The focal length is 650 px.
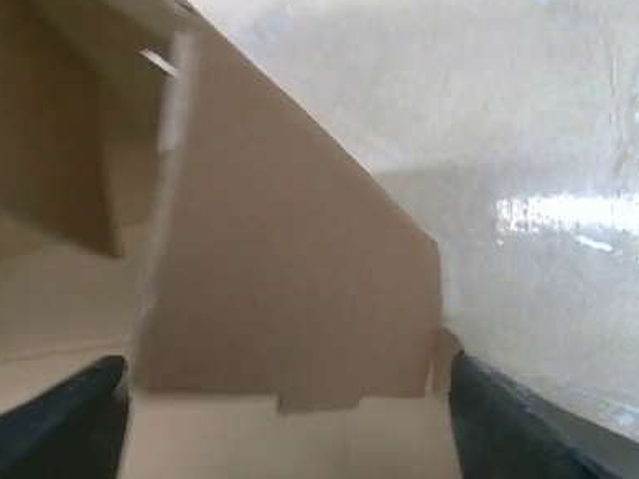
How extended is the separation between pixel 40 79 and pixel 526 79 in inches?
7.31

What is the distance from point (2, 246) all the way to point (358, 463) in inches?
8.37

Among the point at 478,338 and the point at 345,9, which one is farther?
the point at 345,9

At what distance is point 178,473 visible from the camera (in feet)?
0.985

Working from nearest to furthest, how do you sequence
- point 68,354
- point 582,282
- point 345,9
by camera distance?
1. point 582,282
2. point 345,9
3. point 68,354

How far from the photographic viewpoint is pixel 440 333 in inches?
10.31

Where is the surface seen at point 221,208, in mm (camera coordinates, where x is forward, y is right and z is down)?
(107, -16, -5)

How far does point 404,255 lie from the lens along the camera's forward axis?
20.9 centimetres

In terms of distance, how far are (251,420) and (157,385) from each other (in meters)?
0.201

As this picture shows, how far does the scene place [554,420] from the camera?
3.99 inches

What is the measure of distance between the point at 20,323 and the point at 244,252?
27.6 cm

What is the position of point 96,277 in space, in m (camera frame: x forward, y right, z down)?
(0.327, -0.114, 0.019)

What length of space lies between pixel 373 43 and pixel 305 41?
0.104 ft

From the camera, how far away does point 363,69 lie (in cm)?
28.5

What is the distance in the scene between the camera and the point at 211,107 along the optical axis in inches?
4.07

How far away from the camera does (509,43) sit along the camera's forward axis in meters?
0.263

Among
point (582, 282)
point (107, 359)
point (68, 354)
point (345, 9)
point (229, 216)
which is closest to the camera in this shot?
point (229, 216)

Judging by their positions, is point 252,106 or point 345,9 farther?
point 345,9

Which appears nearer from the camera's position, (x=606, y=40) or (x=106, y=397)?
(x=106, y=397)

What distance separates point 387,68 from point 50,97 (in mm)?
167

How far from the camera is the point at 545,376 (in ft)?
0.809

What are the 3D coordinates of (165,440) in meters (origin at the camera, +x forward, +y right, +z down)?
(0.304, -0.075, 0.097)

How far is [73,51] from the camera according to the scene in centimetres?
15.3
